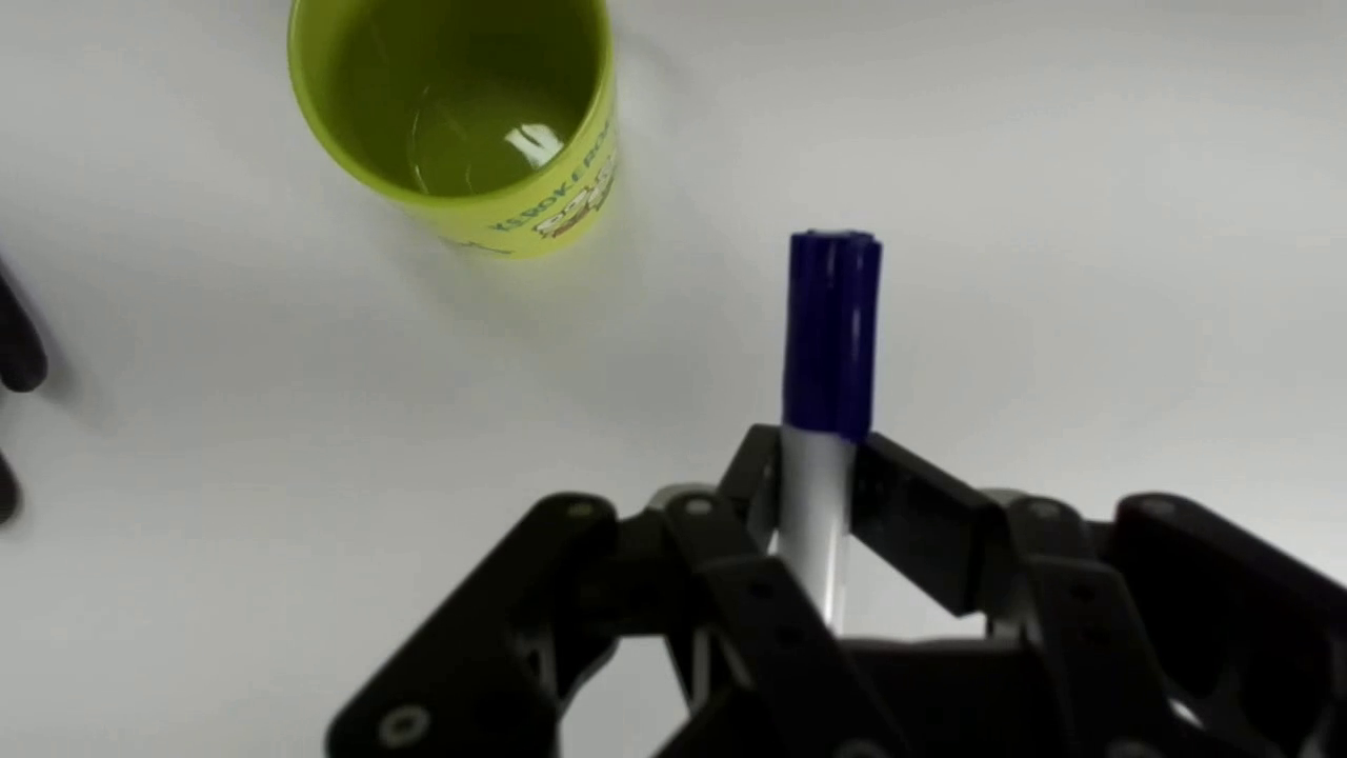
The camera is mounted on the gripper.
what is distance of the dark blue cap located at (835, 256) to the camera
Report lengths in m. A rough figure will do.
Around 0.15 meters.
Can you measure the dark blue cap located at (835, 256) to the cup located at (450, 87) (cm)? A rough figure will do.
Around 20 centimeters.
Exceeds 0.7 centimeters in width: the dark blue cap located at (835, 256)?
Yes.
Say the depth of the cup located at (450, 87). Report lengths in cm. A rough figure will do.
Around 29 centimeters.
